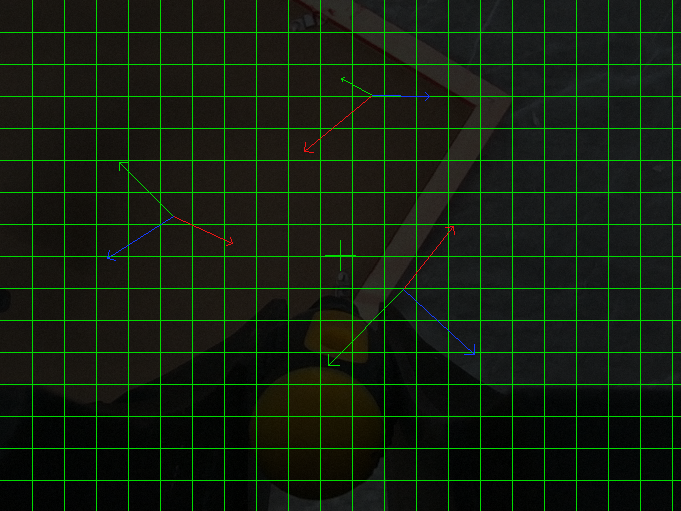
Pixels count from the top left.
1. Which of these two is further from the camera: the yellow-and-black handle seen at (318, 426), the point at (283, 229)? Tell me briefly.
The point at (283, 229), I'd say.
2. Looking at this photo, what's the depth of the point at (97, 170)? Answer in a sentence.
The point at (97, 170) sits about 284 millimeters away.
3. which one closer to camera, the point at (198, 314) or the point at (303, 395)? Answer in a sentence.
The point at (303, 395) is nearer the lens.
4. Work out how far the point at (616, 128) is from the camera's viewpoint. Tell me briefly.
269 millimeters from the camera.
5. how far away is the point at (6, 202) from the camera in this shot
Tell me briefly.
Somewhere near 289 millimeters.
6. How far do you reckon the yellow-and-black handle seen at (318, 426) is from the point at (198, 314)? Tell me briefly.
Around 209 millimeters.
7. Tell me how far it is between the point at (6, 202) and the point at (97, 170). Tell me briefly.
Looks like 62 millimeters.
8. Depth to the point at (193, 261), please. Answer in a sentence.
I'd say 279 millimeters.
